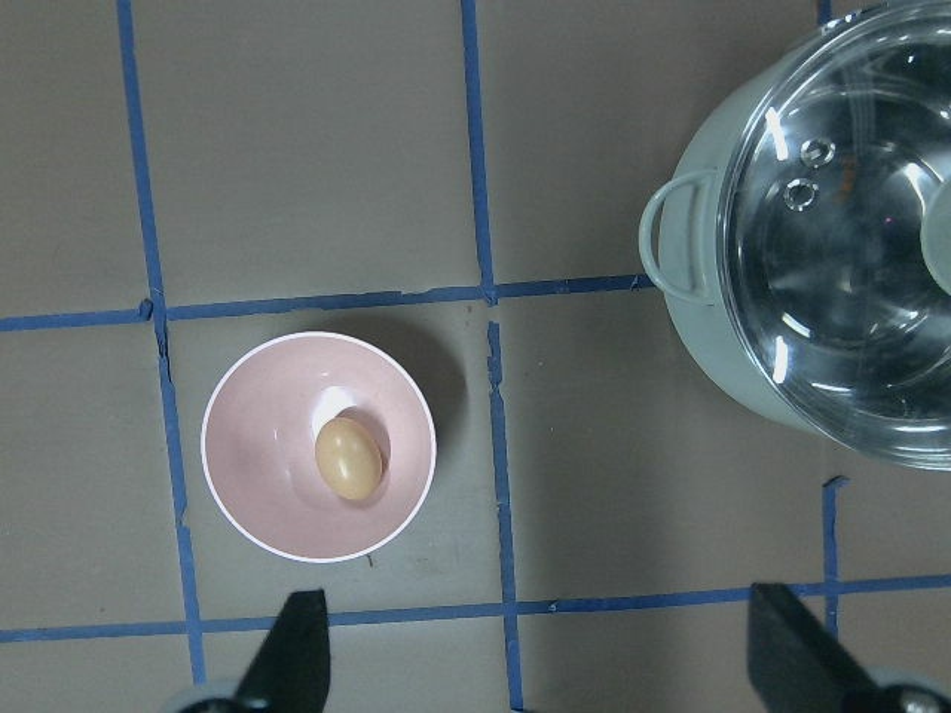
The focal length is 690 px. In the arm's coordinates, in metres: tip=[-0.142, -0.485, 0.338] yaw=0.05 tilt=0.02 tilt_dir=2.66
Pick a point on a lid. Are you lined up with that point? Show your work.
Lid: pixel (837, 201)
Spot straight below the gripper: (505, 393)
Offset right in the picture: about 0.208 m
Offset up in the picture: about 0.128 m
Picture right, in the arm's axes = (cos(yaw), sin(yaw)) = (cos(0.05), sin(0.05)) = (0.999, 0.050)
Picture up, in the arm's axes = (-sin(yaw), cos(yaw)) = (-0.050, 0.999)
Move = offset right * picture right + offset up * picture up = 0.208 * (0.999, 0.050) + 0.128 * (-0.050, 0.999) = (0.201, 0.138) m
New position = tip + move = (-0.142, -0.485) + (0.201, 0.138) = (0.059, -0.347) m
Length of the move = sqrt(0.201^2 + 0.138^2) = 0.244 m
Lined up (within 0.02 m)? 0.244 >= 0.02, so no
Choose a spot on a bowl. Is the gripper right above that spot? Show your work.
Bowl: pixel (302, 379)
Spot straight below the gripper: (505, 393)
Offset right in the picture: about -0.146 m
Offset up in the picture: about 0.012 m
Picture right, in the arm's axes = (cos(yaw), sin(yaw)) = (cos(0.05), sin(0.05)) = (0.999, 0.050)
Picture up, in the arm's axes = (-sin(yaw), cos(yaw)) = (-0.050, 0.999)
Move = offset right * picture right + offset up * picture up = -0.146 * (0.999, 0.050) + 0.012 * (-0.050, 0.999) = (-0.146, 0.005) m
New position = tip + move = (-0.142, -0.485) + (-0.146, 0.005) = (-0.288, -0.480) m
Length of the move = sqrt((-0.146)^2 + 0.005^2) = 0.146 m
Lined up (within 0.02 m)? 0.146 >= 0.02, so no
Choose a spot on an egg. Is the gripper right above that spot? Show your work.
Egg: pixel (345, 449)
Spot straight below the gripper: (505, 393)
Offset right in the picture: about -0.111 m
Offset up in the picture: about -0.033 m
Picture right, in the arm's axes = (cos(yaw), sin(yaw)) = (cos(0.05), sin(0.05)) = (0.999, 0.050)
Picture up, in the arm's axes = (-sin(yaw), cos(yaw)) = (-0.050, 0.999)
Move = offset right * picture right + offset up * picture up = -0.111 * (0.999, 0.050) + (-0.033) * (-0.050, 0.999) = (-0.109, -0.039) m
New position = tip + move = (-0.142, -0.485) + (-0.109, -0.039) = (-0.251, -0.524) m
Length of the move = sqrt((-0.109)^2 + (-0.039)^2) = 0.116 m
Lined up (within 0.02 m)? 0.116 >= 0.02, so no
